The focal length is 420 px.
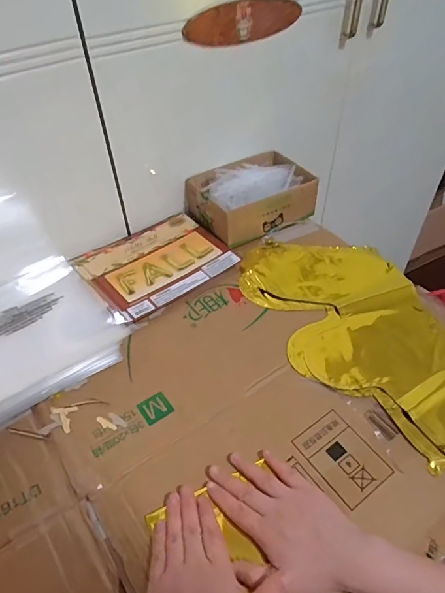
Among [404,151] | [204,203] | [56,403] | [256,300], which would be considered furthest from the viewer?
[404,151]

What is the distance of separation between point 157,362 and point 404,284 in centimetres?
36.0

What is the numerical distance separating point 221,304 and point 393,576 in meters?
0.38

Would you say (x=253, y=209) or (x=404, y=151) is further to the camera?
(x=404, y=151)

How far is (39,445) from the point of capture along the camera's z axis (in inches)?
17.78

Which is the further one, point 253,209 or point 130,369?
point 253,209

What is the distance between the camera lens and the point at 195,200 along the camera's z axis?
69.5 centimetres

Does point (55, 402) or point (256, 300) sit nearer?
point (55, 402)

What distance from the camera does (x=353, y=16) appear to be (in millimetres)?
689

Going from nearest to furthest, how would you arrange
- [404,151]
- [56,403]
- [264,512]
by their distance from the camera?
1. [264,512]
2. [56,403]
3. [404,151]

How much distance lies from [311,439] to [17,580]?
1.009 ft

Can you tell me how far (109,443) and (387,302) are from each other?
15.75 inches

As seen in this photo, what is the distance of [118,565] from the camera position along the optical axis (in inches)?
14.54

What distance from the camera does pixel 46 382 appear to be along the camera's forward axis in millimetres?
511

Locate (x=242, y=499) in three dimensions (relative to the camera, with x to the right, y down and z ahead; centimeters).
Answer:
(2.0, 19.7, 39.6)

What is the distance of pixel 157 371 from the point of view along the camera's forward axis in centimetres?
51.7

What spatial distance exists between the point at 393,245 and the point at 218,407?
1.14 meters

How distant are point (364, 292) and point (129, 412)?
0.35m

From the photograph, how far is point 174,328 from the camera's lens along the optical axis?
0.57 meters

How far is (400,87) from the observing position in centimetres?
108.6

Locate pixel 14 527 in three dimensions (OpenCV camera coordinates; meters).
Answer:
(-0.198, 0.220, 0.392)

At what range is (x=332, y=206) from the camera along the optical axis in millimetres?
1409

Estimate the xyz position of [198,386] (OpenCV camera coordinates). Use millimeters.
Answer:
(-28, 109, 498)
